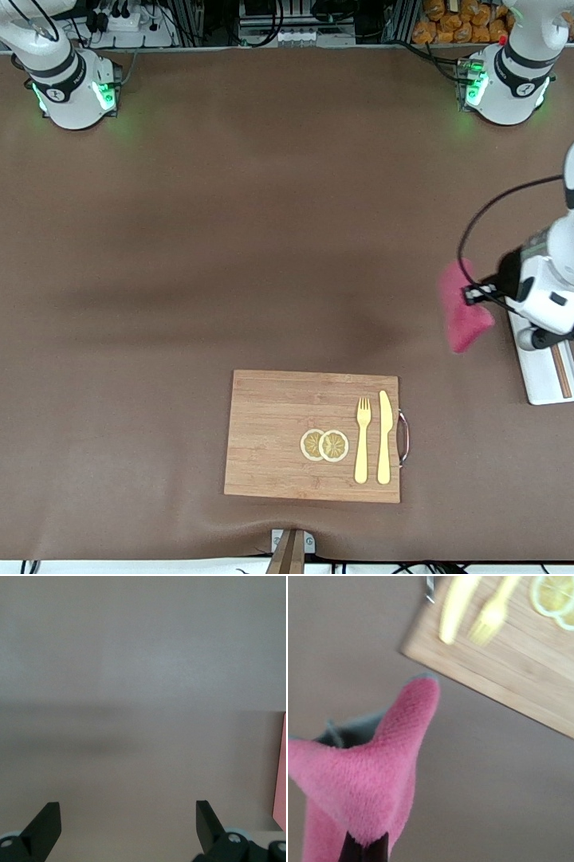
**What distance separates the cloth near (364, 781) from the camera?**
13.9 centimetres.

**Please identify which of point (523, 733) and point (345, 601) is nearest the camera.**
Point (345, 601).

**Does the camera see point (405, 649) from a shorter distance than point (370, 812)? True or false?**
False.

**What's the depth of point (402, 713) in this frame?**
15.9 centimetres.

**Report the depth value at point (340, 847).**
15.7 centimetres.

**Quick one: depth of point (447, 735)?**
46.7 centimetres.

